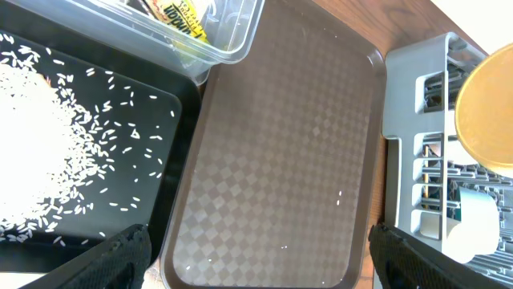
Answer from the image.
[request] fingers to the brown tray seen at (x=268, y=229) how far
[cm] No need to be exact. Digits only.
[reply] 25
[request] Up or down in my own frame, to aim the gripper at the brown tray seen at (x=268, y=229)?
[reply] down
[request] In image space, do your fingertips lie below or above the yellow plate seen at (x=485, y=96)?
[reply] below
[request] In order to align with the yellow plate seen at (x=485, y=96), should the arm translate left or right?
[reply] right
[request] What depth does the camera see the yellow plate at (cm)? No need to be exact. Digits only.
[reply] 35
